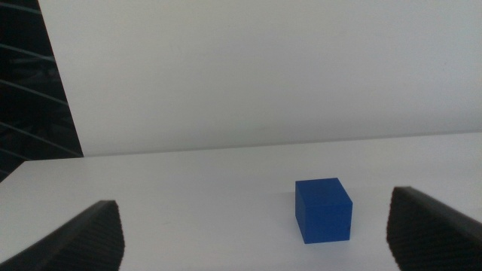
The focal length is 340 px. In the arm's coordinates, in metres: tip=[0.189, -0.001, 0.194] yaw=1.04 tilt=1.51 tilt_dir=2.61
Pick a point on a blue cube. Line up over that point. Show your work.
Blue cube: pixel (324, 203)
Going straight down, the gripper lands: below the image
Offset right in the image ≈ 0.079 m
Offset up in the image ≈ 0.194 m
Image right, in the arm's axes = (cos(yaw), sin(yaw)) = (cos(1.04), sin(1.04)) = (0.506, 0.862)
Image up, in the arm's axes = (-sin(yaw), cos(yaw)) = (-0.862, 0.506)
Move = offset right × image right + offset up × image up = 0.079 × (0.506, 0.862) + 0.194 × (-0.862, 0.506) = (-0.127, 0.166) m
New position = tip + move = (0.189, -0.001) + (-0.127, 0.166) = (0.062, 0.165) m
Distance to move = √((-0.127)² + 0.166²) = 0.209 m
Lined up already (within 0.02 m)? 0.209 ≥ 0.02, so no
